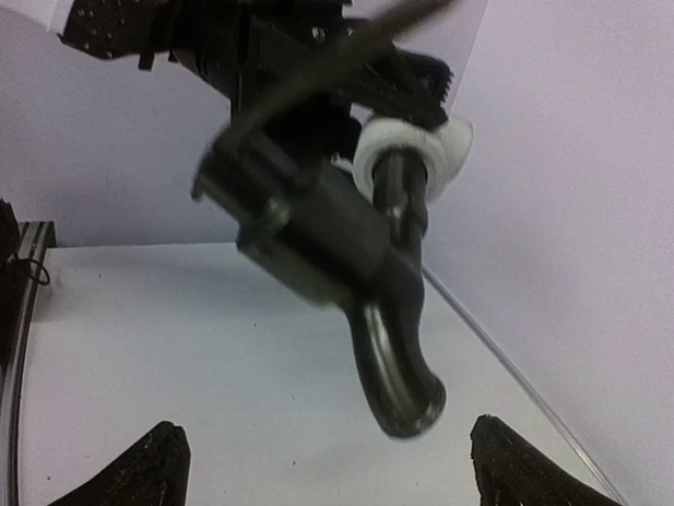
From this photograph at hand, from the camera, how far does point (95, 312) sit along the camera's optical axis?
0.45 meters

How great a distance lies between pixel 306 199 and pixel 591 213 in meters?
0.60

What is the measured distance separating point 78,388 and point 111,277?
212 millimetres

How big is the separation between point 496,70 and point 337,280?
750mm

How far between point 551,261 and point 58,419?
28.90 inches

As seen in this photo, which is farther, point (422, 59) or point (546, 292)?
point (546, 292)

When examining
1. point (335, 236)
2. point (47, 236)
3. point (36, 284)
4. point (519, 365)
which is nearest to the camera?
point (335, 236)

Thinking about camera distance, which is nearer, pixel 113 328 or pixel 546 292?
pixel 113 328

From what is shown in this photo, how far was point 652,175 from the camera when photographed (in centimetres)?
41.1

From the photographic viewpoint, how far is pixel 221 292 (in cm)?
56.4

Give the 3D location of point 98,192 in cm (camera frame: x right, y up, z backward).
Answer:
(-39.6, 10.1, -53.7)

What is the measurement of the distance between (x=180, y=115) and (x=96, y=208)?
21.6 cm

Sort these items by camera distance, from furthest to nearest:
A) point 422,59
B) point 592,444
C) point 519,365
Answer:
point 519,365
point 592,444
point 422,59

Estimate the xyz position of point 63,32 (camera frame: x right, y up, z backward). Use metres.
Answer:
(-0.187, 0.153, -0.181)

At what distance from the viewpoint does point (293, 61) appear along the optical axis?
14.2cm

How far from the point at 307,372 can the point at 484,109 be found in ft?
1.95

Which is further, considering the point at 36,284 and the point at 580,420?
the point at 580,420

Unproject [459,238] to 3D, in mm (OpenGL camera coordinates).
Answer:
(253, 29, -752)

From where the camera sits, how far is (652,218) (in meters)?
0.41

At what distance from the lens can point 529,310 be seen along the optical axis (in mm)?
603

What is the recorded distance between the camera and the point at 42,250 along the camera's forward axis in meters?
0.48

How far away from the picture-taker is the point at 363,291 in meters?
0.09

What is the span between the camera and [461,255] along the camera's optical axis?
2.445ft
